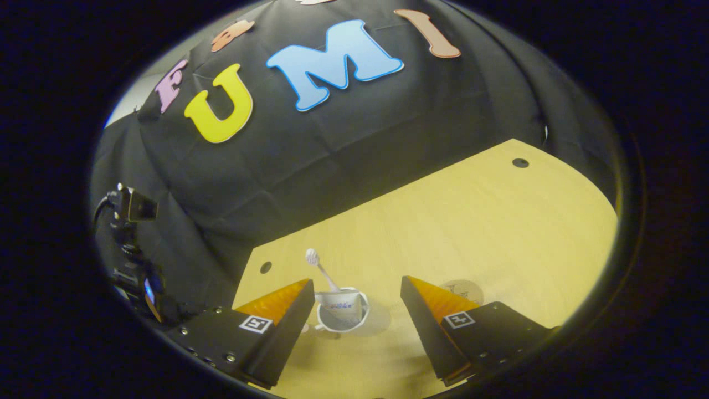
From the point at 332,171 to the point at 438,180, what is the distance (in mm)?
318

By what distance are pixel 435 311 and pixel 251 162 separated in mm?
601

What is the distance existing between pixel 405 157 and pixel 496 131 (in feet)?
1.342

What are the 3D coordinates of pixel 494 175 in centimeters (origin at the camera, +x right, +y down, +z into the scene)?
(37.1, -8.6, 36.2)

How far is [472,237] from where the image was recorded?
0.275 m

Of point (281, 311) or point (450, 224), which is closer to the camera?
point (281, 311)

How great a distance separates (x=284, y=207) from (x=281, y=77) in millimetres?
489

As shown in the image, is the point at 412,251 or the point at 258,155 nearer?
the point at 412,251

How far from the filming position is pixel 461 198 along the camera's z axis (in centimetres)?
36.9

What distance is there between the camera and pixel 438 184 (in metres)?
0.454

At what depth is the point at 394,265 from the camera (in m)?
0.313

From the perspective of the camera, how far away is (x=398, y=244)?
352 mm

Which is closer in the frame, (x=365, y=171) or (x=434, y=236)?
(x=434, y=236)

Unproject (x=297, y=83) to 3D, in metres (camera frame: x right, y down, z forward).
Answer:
(-0.161, -0.379, 0.366)

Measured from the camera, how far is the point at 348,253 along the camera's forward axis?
1.298 feet

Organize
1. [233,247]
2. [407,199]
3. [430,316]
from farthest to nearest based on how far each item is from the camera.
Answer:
[233,247] → [407,199] → [430,316]

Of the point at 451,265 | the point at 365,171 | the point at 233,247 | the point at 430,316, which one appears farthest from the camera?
the point at 233,247

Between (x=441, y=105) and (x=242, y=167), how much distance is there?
26.47 inches

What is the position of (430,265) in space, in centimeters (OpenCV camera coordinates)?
(13.3, 12.3, 27.5)

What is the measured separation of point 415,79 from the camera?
36.9cm

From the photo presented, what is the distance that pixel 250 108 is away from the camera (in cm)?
38.8

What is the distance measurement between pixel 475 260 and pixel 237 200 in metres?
0.729

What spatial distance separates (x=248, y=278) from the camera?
45.9 cm
